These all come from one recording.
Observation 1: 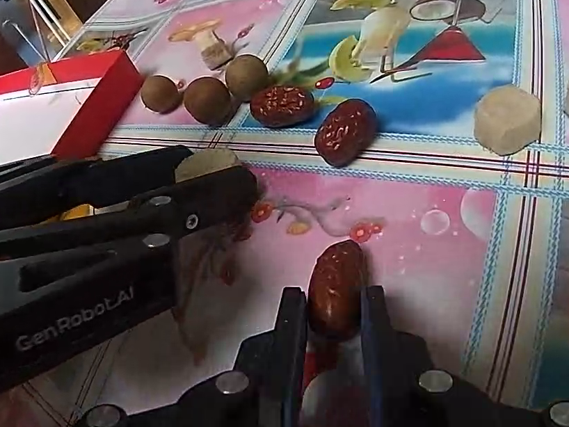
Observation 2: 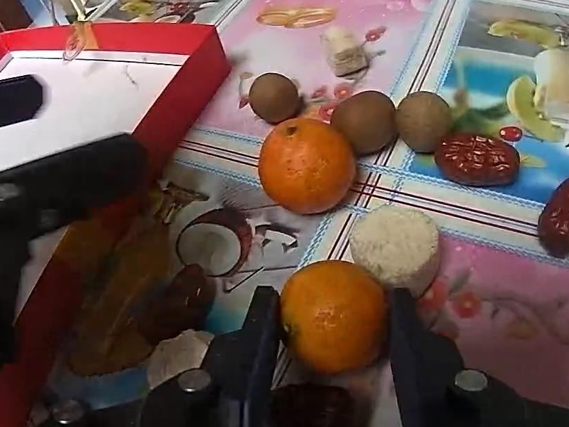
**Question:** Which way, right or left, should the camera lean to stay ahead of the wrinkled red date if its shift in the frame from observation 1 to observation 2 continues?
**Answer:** Right

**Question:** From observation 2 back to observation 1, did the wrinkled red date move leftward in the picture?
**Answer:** Yes

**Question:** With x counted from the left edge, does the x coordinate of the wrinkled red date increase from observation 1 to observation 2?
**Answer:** Yes

